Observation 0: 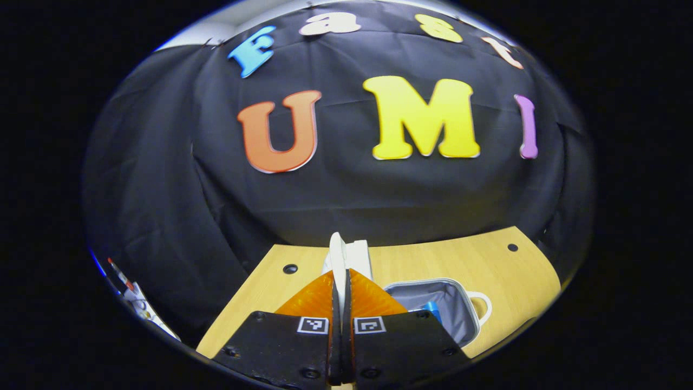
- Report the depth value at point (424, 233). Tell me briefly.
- I'd estimate 542 millimetres.
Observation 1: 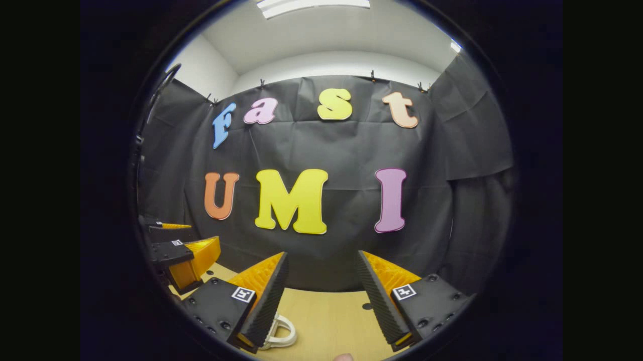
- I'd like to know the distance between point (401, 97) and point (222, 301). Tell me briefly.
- Looks like 1096 millimetres.
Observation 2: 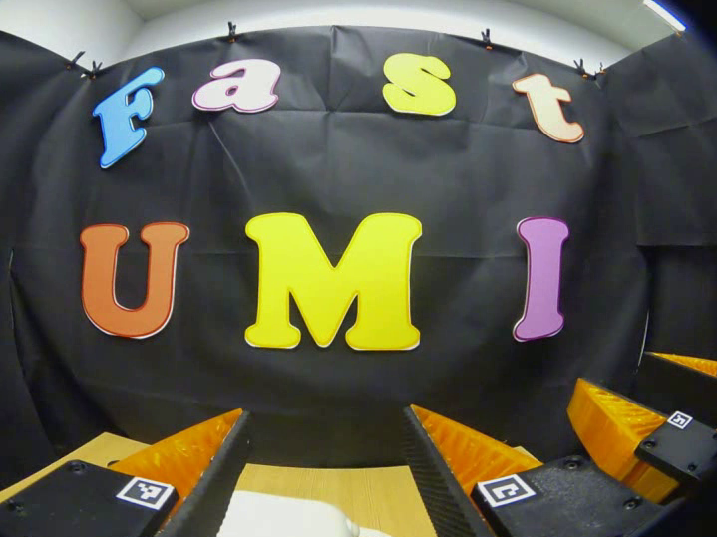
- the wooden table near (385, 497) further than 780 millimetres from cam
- no
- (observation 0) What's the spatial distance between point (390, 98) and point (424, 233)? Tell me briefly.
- About 500 millimetres, straight-line.
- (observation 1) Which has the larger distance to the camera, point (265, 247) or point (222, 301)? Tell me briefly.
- Point (265, 247) sits farther back.
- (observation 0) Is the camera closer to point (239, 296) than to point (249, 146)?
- yes
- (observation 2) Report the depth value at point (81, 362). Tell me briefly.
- Depth: 500 millimetres.
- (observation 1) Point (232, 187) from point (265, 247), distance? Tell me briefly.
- It's about 415 millimetres.
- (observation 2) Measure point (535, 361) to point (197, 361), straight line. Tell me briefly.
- That's roughly 717 millimetres.
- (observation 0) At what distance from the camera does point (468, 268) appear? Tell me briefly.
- Around 378 millimetres.
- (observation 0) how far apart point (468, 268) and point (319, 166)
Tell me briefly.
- Just about 578 millimetres.
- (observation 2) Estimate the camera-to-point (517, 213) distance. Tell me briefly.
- 611 millimetres, roughly.
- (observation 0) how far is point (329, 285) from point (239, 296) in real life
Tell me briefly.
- Close to 442 millimetres.
